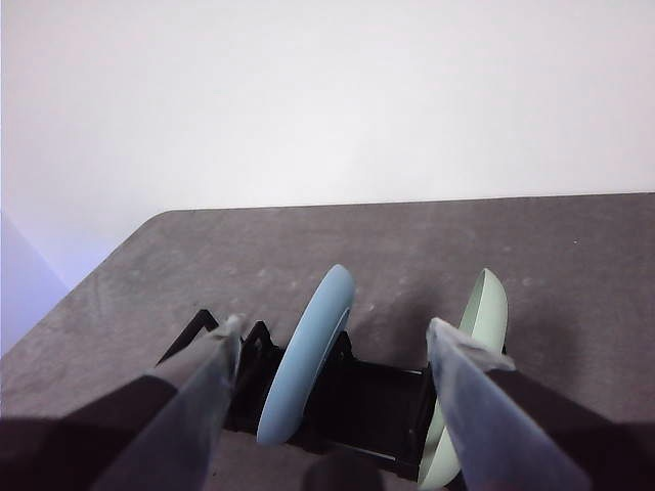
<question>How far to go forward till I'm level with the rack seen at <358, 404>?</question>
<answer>31.2 cm.</answer>
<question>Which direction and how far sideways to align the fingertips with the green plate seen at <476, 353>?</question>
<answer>3.3 cm to the right.</answer>
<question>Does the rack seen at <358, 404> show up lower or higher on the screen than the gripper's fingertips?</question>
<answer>Lower.</answer>
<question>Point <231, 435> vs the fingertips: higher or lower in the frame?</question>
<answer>Lower.</answer>
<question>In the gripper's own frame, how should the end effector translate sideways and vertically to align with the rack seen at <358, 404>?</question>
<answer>2.7 cm to the right / 29.1 cm down.</answer>
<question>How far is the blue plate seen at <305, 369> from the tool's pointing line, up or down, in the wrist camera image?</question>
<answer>17.4 cm down.</answer>
